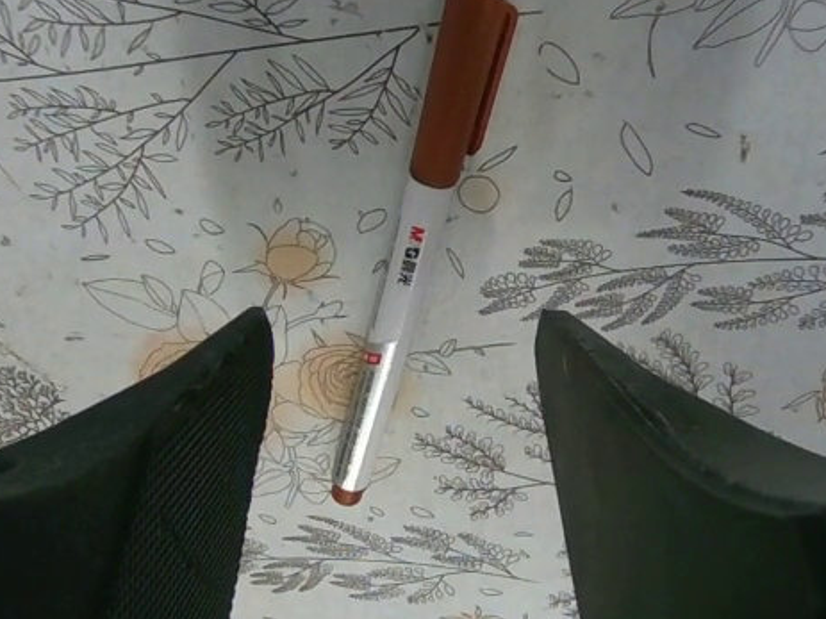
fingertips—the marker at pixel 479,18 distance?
Close to 0.060 meters.
